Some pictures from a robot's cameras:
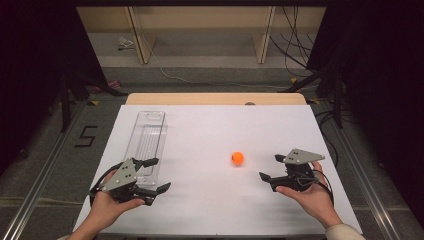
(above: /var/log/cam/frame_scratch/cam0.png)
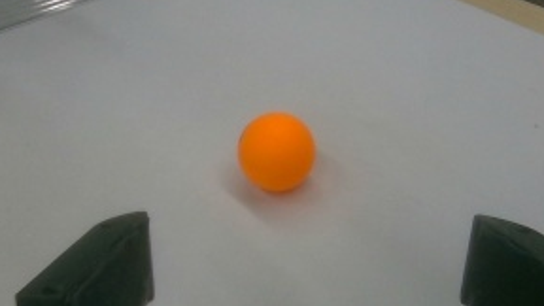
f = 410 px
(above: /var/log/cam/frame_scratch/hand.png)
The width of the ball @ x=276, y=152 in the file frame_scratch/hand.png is 40 millimeters.
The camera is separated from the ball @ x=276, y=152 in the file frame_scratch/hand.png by 201 millimeters.
